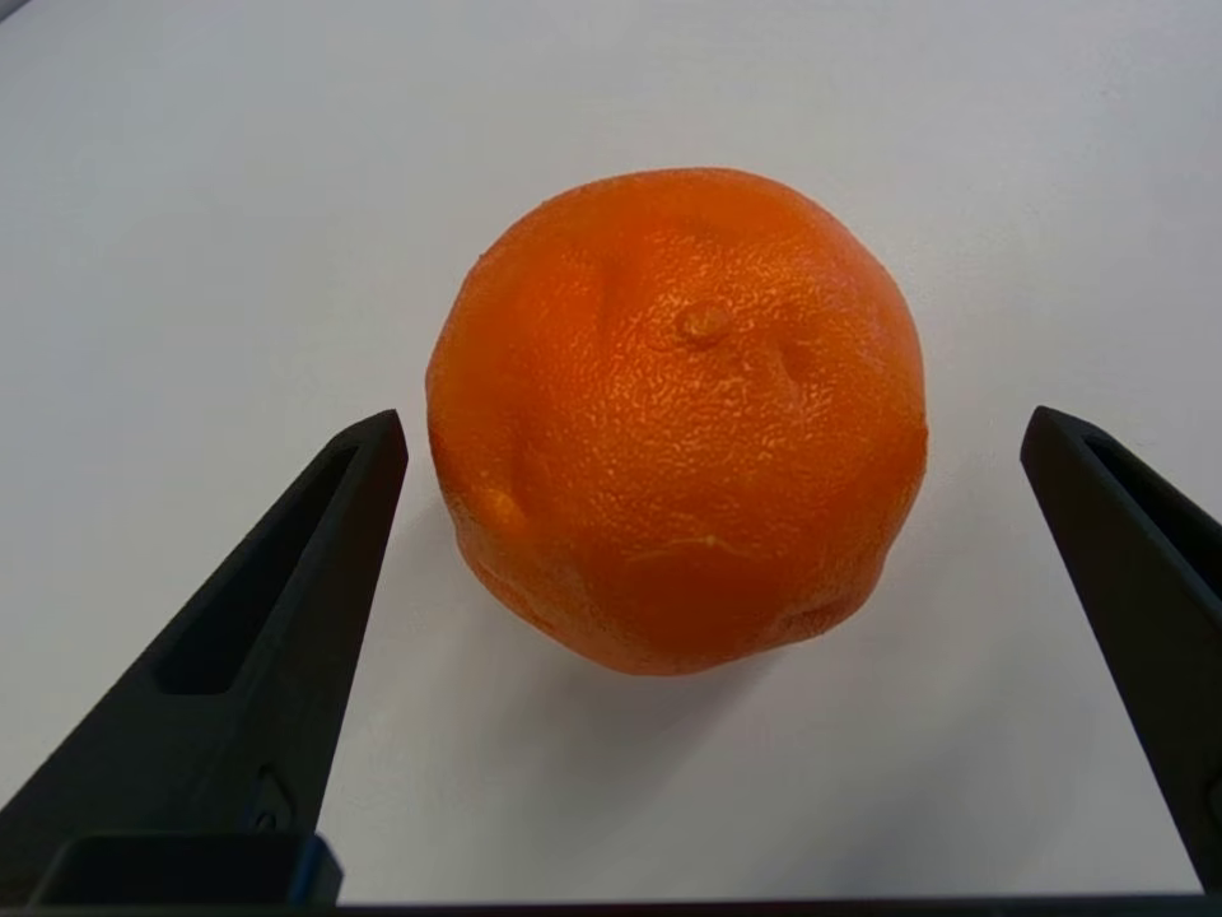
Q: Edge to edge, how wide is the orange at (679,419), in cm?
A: I'd put it at 6.6 centimeters.
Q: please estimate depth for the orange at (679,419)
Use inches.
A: Estimated at 3.7 inches.
